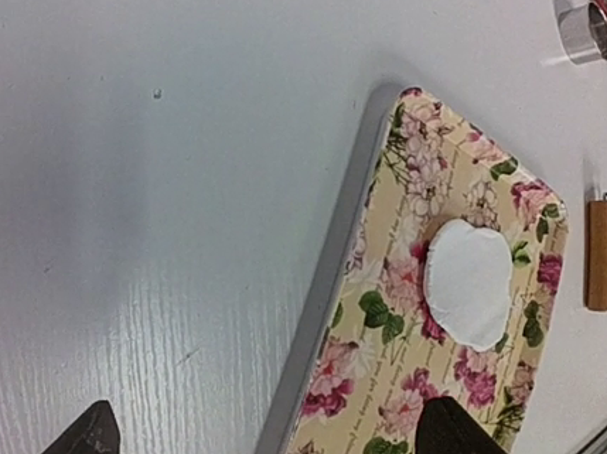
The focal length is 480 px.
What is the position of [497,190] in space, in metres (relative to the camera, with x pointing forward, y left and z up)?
(0.324, -0.138, 0.024)

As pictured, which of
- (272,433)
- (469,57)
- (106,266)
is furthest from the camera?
(469,57)

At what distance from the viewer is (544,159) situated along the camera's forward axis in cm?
36.6

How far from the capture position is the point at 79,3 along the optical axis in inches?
7.05

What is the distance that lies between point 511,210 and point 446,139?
0.282ft

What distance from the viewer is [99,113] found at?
0.19 meters

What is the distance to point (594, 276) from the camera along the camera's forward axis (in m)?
0.41

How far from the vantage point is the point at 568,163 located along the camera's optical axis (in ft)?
1.28

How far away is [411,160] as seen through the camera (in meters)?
0.28

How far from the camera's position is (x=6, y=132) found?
0.546 ft

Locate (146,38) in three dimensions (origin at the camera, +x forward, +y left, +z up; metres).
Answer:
(0.197, 0.070, 0.084)

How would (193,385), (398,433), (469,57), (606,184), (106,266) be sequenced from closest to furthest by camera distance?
(106,266) → (193,385) → (398,433) → (469,57) → (606,184)

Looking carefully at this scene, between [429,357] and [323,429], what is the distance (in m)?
0.08

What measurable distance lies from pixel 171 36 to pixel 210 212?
8.4cm

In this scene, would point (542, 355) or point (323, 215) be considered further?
point (542, 355)

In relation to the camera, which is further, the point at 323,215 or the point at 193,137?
the point at 323,215

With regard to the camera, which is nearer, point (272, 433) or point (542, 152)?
point (272, 433)

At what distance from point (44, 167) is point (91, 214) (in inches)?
1.09

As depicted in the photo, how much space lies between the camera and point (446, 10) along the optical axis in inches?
11.91

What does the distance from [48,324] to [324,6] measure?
0.21m

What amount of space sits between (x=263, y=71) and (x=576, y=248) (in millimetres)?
338

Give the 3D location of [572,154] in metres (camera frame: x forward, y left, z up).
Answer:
(0.396, -0.250, 0.062)

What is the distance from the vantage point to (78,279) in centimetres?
18.4
